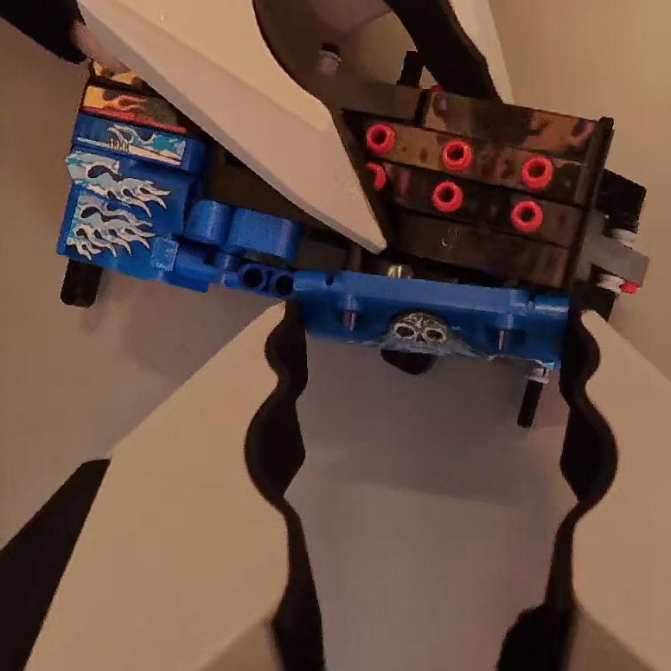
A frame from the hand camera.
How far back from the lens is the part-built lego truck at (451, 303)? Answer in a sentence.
The part-built lego truck at (451, 303) sits 5.2 inches from the camera.

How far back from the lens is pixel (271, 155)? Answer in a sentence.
Pixel (271, 155) sits 5.2 inches from the camera.

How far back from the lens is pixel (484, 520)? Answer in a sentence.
Pixel (484, 520) sits 8.4 inches from the camera.

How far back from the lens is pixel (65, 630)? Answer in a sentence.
Pixel (65, 630) sits 2.8 inches from the camera.

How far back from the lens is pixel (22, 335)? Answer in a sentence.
Pixel (22, 335) sits 10.7 inches from the camera.

